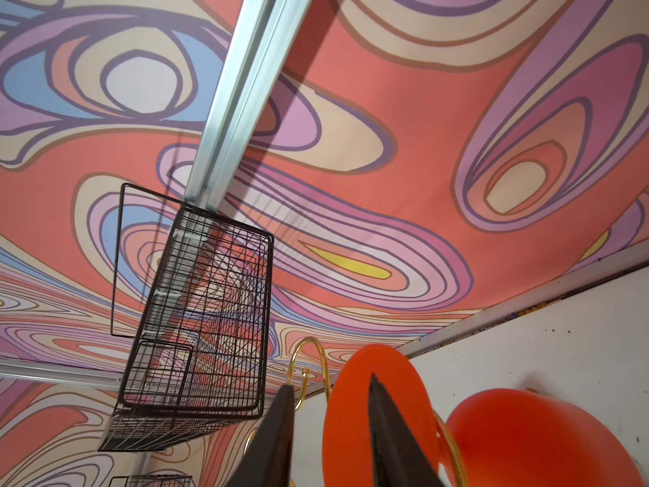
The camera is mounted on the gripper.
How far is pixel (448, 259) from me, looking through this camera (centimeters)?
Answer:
Around 37.4 cm
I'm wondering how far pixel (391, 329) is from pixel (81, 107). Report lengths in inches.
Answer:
Around 21.0 in
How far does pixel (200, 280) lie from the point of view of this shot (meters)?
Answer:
Around 0.425 m
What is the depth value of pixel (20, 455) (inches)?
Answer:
Around 24.5 in
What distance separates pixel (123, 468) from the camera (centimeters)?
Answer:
Around 69.6 cm
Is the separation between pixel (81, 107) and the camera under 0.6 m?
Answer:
Yep
